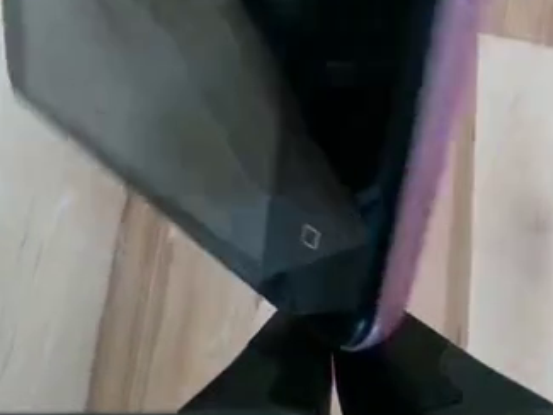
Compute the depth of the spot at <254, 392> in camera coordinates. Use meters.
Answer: 0.06 m
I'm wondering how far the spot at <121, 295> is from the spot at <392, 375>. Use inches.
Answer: 7 in
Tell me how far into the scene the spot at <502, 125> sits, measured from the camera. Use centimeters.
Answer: 26 cm
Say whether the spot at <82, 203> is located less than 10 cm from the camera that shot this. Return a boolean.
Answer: false
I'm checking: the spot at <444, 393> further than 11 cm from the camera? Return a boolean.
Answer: false
